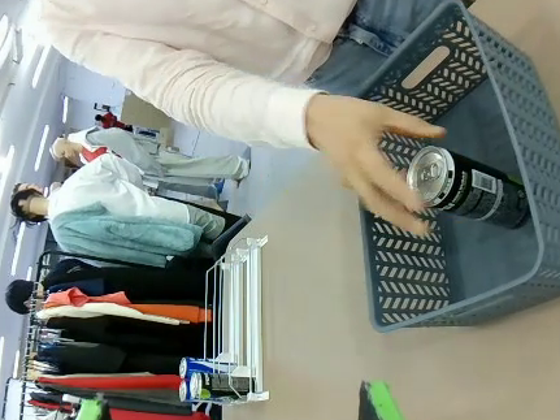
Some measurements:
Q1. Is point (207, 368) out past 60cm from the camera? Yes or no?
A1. Yes.

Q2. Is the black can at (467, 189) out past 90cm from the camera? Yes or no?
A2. No.

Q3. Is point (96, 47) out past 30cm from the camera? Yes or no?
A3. Yes.

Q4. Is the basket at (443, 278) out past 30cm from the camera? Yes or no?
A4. Yes.

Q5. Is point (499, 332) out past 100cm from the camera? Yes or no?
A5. No.

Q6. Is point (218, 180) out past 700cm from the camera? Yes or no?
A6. No.

